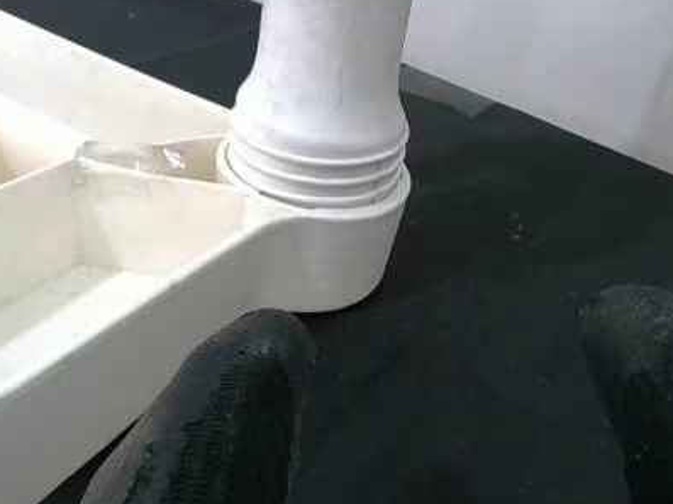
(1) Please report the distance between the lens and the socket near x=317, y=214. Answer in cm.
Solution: 21.0 cm
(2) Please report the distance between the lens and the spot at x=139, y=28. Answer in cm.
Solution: 43.3 cm
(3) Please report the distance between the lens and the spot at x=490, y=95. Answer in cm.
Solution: 43.8 cm
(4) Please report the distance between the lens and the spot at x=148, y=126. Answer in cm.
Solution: 26.8 cm
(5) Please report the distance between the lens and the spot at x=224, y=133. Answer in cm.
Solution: 24.0 cm
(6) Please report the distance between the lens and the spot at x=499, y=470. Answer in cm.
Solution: 20.0 cm
